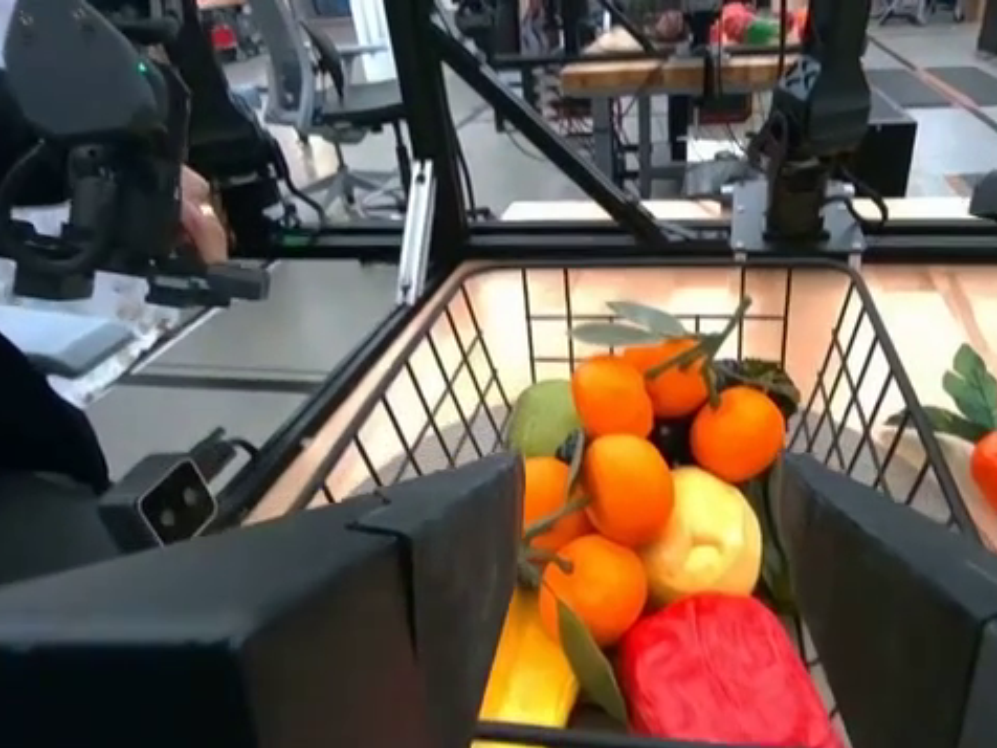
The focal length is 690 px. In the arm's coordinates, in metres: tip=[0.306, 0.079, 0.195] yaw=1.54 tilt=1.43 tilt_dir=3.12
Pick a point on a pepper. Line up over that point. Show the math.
Pepper: at (711, 669)
Spot straight below the gripper: below the picture
Gap right in the picture ≈ 0.018 m
Gap up in the picture ≈ 0.065 m
Picture right, in the arm's axes = (cos(yaw), sin(yaw)) = (cos(1.54), sin(1.54)) = (0.031, 1.000)
Picture up, in the arm's axes = (-sin(yaw), cos(yaw)) = (-1.000, 0.031)
Move = gap right · picture right + gap up · picture up = 0.018 · (0.031, 1.000) + 0.065 · (-1.000, 0.031) = (-0.064, 0.020) m
New position = tip + move = (0.306, 0.079) + (-0.064, 0.020) = (0.242, 0.099) m
Length of the move = √((-0.064)² + 0.020²) = 0.067 m
Lined up before moving (within 0.02 m)? 0.067 ≥ 0.02, so no
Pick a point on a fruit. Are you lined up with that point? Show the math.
Fruit: at (600, 587)
Spot straight below the gripper: below the picture
Gap right in the picture ≈ -0.017 m
Gap up in the picture ≈ 0.096 m
Picture right, in the arm's axes = (cos(yaw), sin(yaw)) = (cos(1.54), sin(1.54)) = (0.031, 1.000)
Picture up, in the arm's axes = (-sin(yaw), cos(yaw)) = (-1.000, 0.031)
Move = gap right · picture right + gap up · picture up = -0.017 · (0.031, 1.000) + 0.096 · (-1.000, 0.031) = (-0.097, -0.014) m
New position = tip + move = (0.306, 0.079) + (-0.097, -0.014) = (0.209, 0.065) m
Length of the move = √((-0.097)² + (-0.014)²) = 0.098 m
Lined up (within 0.02 m)? 0.098 ≥ 0.02, so no
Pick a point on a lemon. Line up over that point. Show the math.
Lemon: at (702, 558)
Spot straight below the gripper: below the picture
Gap right in the picture ≈ 0.023 m
Gap up in the picture ≈ 0.114 m
Picture right, in the arm's axes = (cos(yaw), sin(yaw)) = (cos(1.54), sin(1.54)) = (0.031, 1.000)
Picture up, in the arm's axes = (-sin(yaw), cos(yaw)) = (-1.000, 0.031)
Move = gap right · picture right + gap up · picture up = 0.023 · (0.031, 1.000) + 0.114 · (-1.000, 0.031) = (-0.113, 0.027) m
New position = tip + move = (0.306, 0.079) + (-0.113, 0.027) = (0.193, 0.106) m
Length of the move = √((-0.113)² + 0.027²) = 0.116 m
Lined up before moving (within 0.02 m)? 0.116 ≥ 0.02, so no
